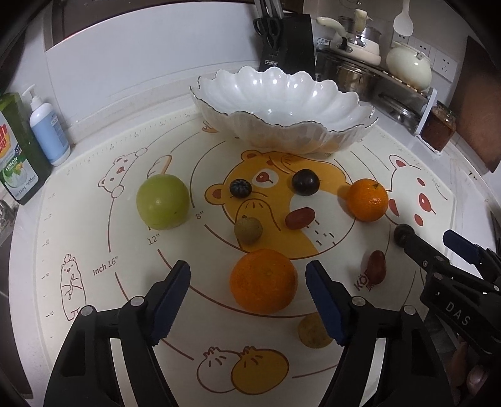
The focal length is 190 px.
- As a shutter curtain closes across the frame starting from the left, which is hidden last, the longan or the green apple?
- the longan
- If this photo were turned upside down, which would then appear higher in it: the large orange at (263, 280) or the green apple?
- the large orange
- If the large orange at (263, 280)'s image x-coordinate (increasing rightward) were mistakenly reported using the green apple's, would the value be too small or too large?
- too small
- Scanning the image like a line of Arabic text, which would you come to first, the mandarin at (368, 199) or the longan?
- the mandarin
- If the wrist turned the camera away from the rack at (376, 72), would it be turning right or left?
- left
